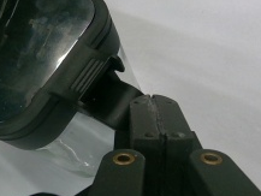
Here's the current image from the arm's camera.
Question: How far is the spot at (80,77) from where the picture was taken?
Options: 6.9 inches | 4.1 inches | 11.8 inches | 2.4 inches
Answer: 4.1 inches

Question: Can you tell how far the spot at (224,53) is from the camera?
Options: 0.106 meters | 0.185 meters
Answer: 0.185 meters

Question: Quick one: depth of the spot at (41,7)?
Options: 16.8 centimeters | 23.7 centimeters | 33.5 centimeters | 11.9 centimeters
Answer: 11.9 centimeters

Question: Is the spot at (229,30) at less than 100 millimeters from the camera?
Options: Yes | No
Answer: No

